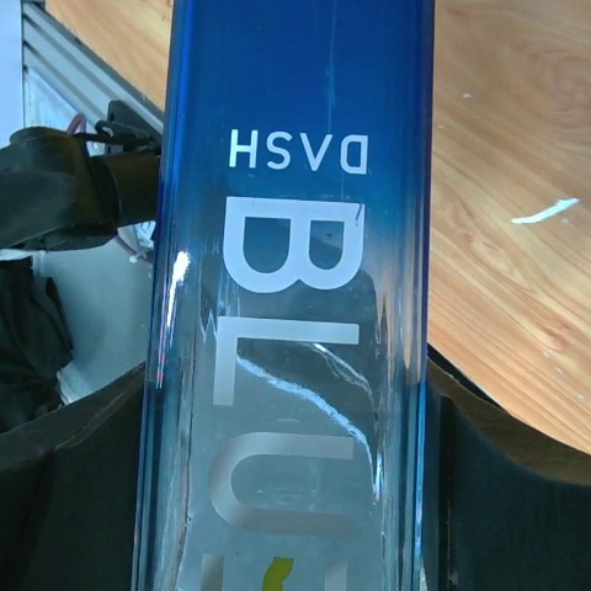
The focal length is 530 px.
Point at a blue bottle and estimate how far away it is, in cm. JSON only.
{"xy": [281, 486], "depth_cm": 10.1}
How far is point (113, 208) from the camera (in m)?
0.42
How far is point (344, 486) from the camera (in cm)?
10.0
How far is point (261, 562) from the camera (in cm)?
9.9
